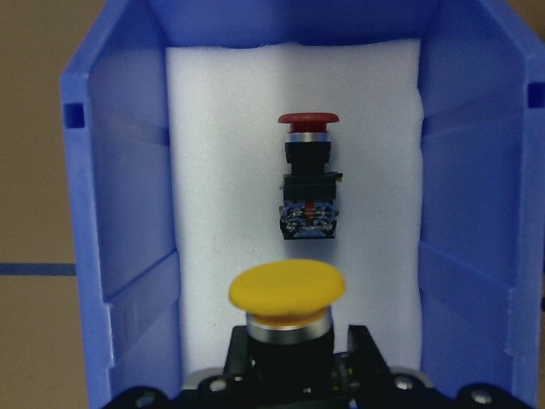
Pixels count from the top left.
Input: How far into the scene is pixel (313, 381), counting from the camera? Round it.
Output: 13 centimeters
Input: Tell me the distance between the yellow-capped button at (286, 294) and the red-capped button at (308, 183). Round it.
Output: 11 centimeters
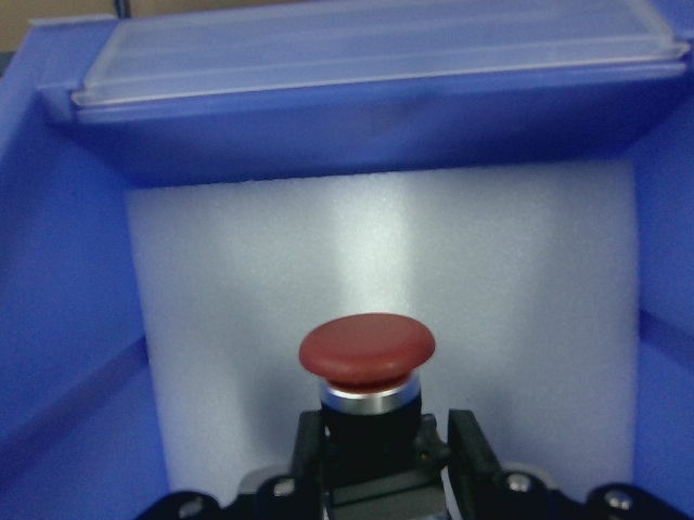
Input: How far into the scene is the red button at (365, 346), counting from the camera? Round it.
Output: 15 centimeters
Input: Tell me the distance between pixel (279, 145) and the red button at (365, 346). Round it.
Output: 7 centimeters
